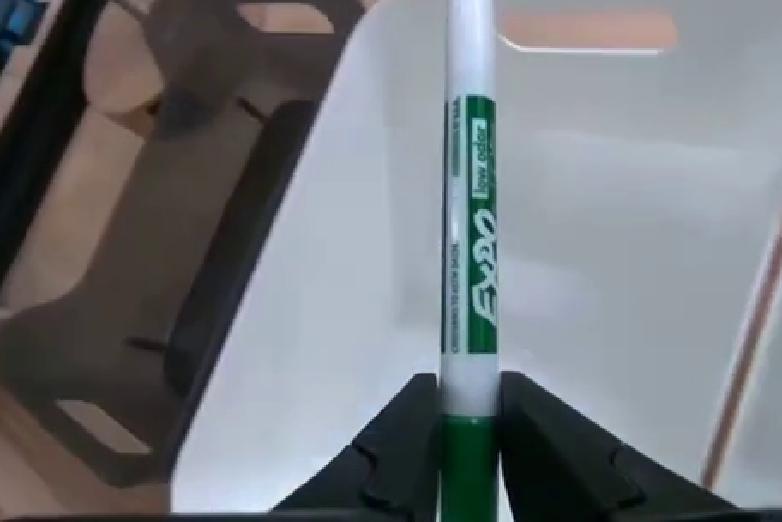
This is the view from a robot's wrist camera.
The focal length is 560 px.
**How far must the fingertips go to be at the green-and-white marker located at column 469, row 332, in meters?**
My estimate: 0.019 meters.

